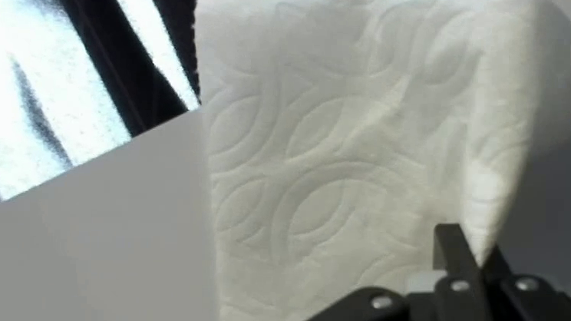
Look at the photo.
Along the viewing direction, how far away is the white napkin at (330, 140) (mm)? ~165 millimetres
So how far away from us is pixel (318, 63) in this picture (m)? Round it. ~0.16 metres
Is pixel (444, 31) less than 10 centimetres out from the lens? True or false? false
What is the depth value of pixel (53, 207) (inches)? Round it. ~8 inches
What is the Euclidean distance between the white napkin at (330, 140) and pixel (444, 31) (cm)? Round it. ~4 centimetres
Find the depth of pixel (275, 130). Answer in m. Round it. ~0.17 metres
